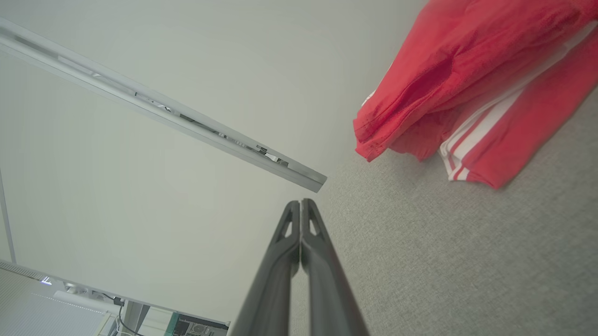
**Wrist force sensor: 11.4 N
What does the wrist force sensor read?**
The wrist force sensor reads 11.4 N.

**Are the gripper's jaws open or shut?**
Shut, or very nearly so.

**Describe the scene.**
A grey gripper points towards a grey surface where crumpled red fabric with white stripes lies at the upper right. The view is tilted, with a large pale panel and a long metallic rail on the left. Some shelving or equipment shows at the lower left.

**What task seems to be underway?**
The gripper seems to be approaching a piece of cloth to pick up or fold it.

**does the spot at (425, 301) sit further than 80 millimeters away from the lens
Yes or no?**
yes

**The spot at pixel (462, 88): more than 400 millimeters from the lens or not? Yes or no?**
no

